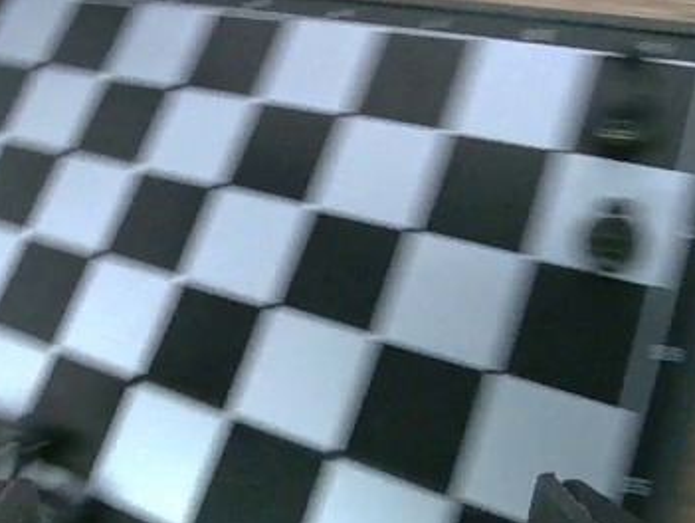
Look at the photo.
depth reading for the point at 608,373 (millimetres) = 190
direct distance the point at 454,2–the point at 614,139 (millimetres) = 69
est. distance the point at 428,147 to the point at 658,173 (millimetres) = 60
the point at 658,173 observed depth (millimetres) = 205
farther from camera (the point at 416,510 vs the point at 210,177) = point at 210,177
